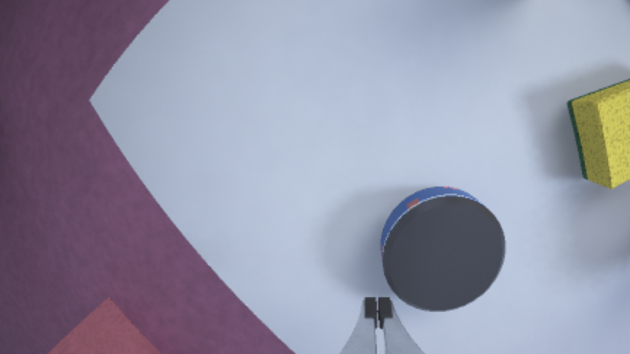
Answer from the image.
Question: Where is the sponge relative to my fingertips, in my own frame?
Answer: Right 0.180 meters, up 0.099 meters, forward 0.036 meters

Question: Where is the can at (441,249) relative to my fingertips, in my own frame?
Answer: Right 0.043 meters, up 0.012 meters, forward 0.042 meters

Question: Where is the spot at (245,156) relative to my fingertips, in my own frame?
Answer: Left 0.090 meters, up 0.068 meters, forward 0.077 meters

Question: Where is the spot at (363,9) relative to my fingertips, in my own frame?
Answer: Left 0.007 meters, up 0.168 meters, forward 0.073 meters

